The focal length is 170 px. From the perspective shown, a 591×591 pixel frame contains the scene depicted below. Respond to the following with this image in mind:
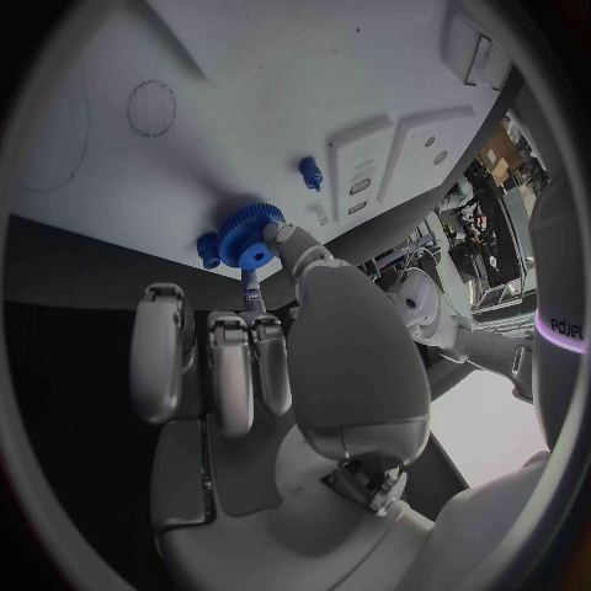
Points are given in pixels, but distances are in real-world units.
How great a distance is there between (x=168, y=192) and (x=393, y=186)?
229 millimetres

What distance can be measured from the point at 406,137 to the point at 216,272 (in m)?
0.233

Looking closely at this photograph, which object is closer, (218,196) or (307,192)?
(218,196)

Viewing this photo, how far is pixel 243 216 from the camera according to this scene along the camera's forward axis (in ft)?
0.387

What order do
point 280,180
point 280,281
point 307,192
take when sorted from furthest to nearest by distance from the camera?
point 280,281 > point 307,192 > point 280,180

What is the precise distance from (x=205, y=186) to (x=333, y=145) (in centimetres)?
9.1

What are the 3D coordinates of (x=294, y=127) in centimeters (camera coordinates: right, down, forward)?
(0.2, -8.0, 7.9)

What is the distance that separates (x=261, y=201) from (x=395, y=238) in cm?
48.9

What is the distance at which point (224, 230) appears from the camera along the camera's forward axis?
12.0cm

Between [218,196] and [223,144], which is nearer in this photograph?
[223,144]

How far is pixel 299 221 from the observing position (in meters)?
0.178

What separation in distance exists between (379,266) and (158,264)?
1.445m

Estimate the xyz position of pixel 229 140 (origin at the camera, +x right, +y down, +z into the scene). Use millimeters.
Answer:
(-34, -68, 72)

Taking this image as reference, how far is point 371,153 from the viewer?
10.6 cm

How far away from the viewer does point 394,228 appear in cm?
35.9

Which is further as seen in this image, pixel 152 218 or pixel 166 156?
pixel 152 218

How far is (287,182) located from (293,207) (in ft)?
0.105

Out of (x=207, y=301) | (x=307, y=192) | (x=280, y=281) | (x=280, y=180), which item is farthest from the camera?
(x=280, y=281)

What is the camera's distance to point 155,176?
2.55 inches

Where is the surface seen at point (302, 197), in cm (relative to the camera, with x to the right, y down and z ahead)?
(1.1, -7.3, 14.4)

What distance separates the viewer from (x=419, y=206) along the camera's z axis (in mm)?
284

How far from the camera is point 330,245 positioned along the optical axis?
293 mm

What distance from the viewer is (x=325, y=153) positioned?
0.105 metres
